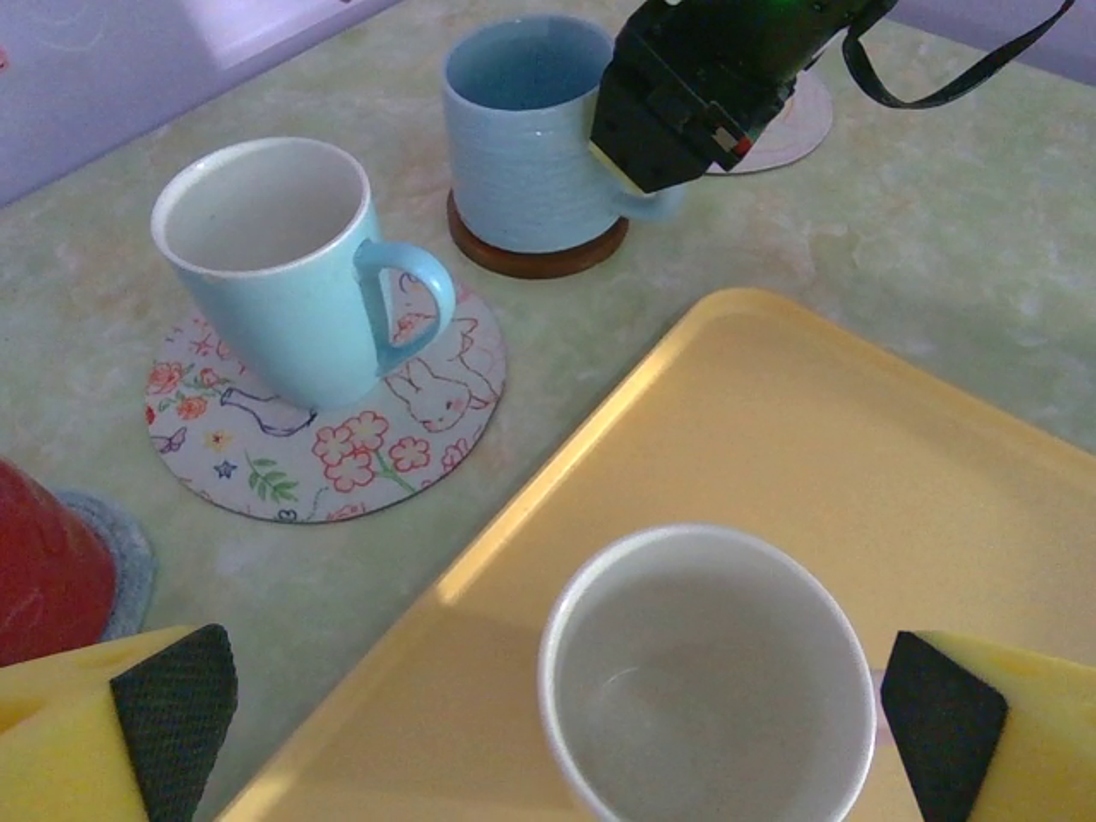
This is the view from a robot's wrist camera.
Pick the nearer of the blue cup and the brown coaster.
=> The blue cup
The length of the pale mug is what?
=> 11.6 cm
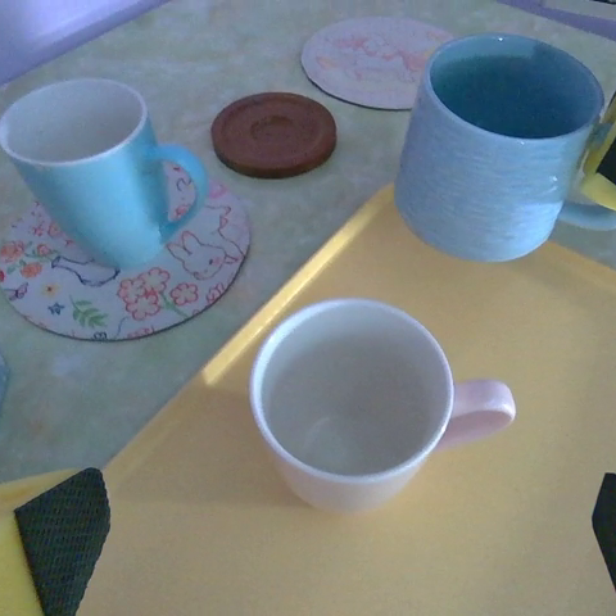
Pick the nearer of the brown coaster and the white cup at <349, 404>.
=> The white cup
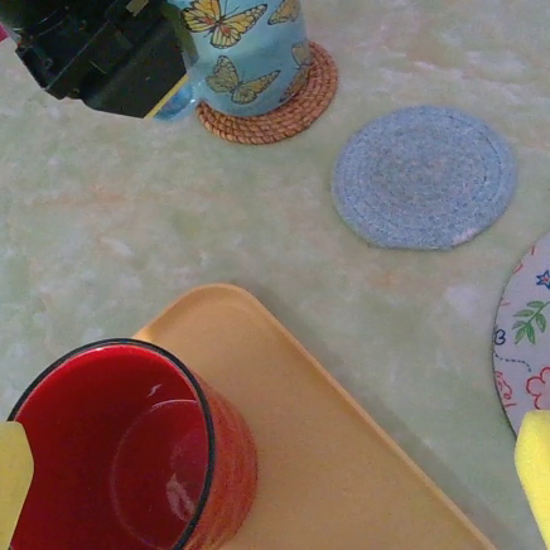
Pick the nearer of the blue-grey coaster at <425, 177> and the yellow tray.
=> The yellow tray
